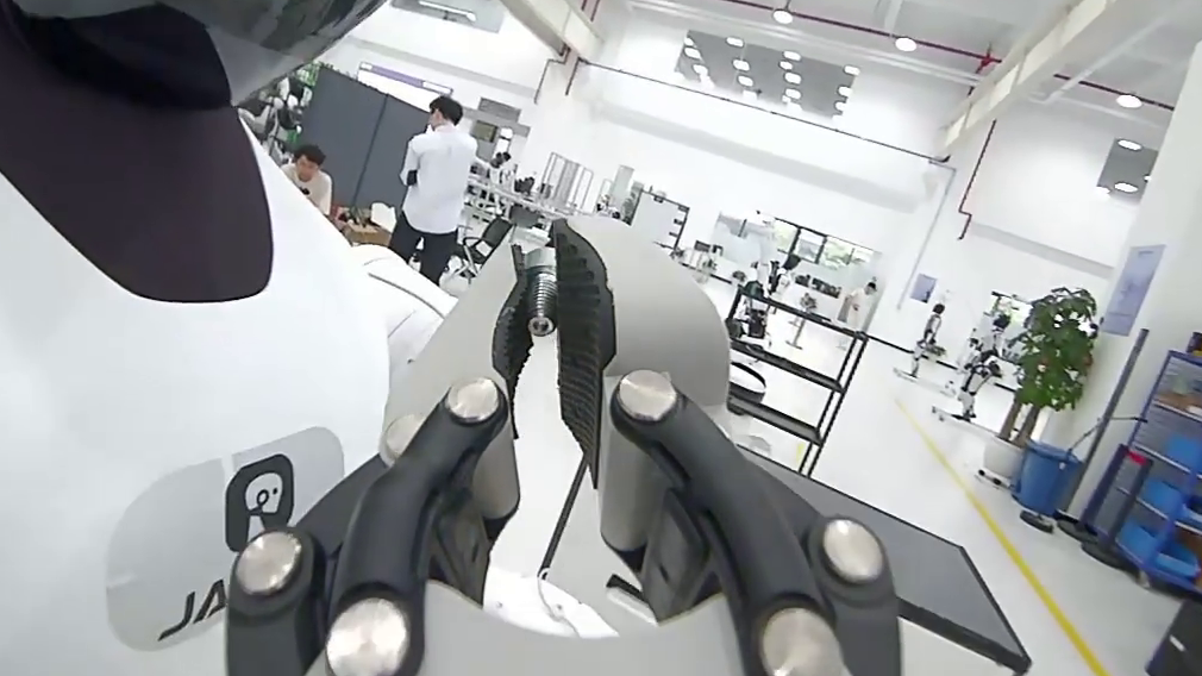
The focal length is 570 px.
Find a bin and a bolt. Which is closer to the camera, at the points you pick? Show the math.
Bin: pixel (1045, 477), depth ≈ 472.2 cm
Bolt: pixel (796, 648), depth ≈ 5.6 cm
Compare the depths: 5.6 < 472.2
Closer to the camera: bolt
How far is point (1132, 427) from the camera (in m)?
4.579
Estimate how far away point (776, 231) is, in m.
7.680
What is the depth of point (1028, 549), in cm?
404.6
